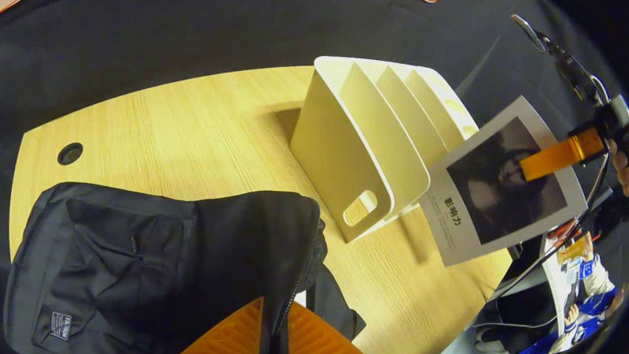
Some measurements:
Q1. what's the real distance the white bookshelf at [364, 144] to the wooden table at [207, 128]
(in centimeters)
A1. 29.9

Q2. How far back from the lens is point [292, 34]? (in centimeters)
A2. 52.0

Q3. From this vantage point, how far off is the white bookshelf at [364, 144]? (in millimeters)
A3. 298

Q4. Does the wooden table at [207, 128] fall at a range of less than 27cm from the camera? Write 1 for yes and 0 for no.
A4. 0

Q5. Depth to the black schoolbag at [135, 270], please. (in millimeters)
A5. 234

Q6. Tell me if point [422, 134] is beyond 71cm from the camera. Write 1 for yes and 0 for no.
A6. 0

